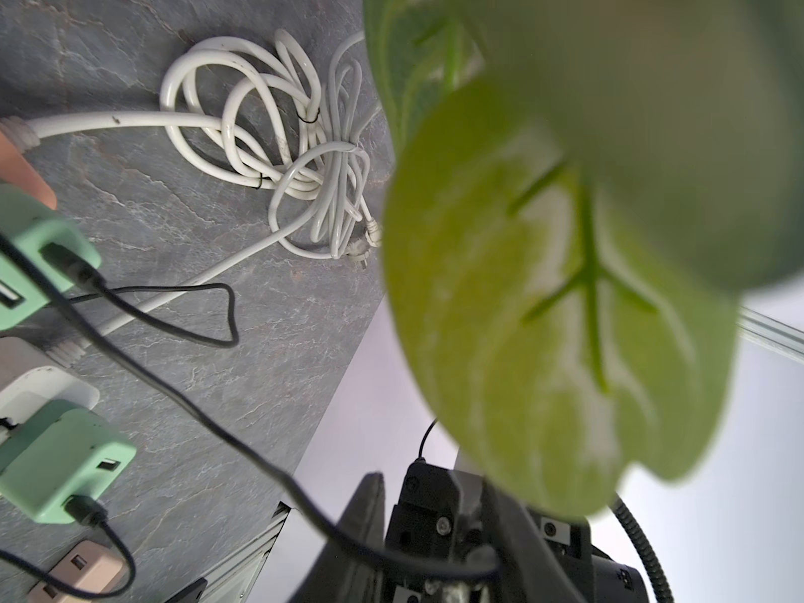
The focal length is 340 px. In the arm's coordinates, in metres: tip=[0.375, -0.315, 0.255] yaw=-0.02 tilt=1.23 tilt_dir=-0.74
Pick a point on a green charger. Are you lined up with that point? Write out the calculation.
Green charger: at (62, 455)
Spot straight below the gripper: (74, 290)
Gap right in the image: about -0.069 m
Gap up in the image: about -0.076 m
Image right, in the arm's axes = (cos(yaw), sin(yaw)) = (cos(-0.02), sin(-0.02)) = (1.000, -0.020)
Image up, in the arm's axes = (-sin(yaw), cos(yaw)) = (0.020, 1.000)
Move = gap right * image right + gap up * image up = -0.069 * (1.000, -0.020) + (-0.076) * (0.020, 1.000) = (-0.071, -0.075) m
Target = tip + move = (0.375, -0.315) + (-0.071, -0.075) = (0.304, -0.390) m
Length of the move = sqrt((-0.071)^2 + (-0.075)^2) = 0.103 m
Lined up (within 0.02 m)? 0.103 >= 0.02, so no
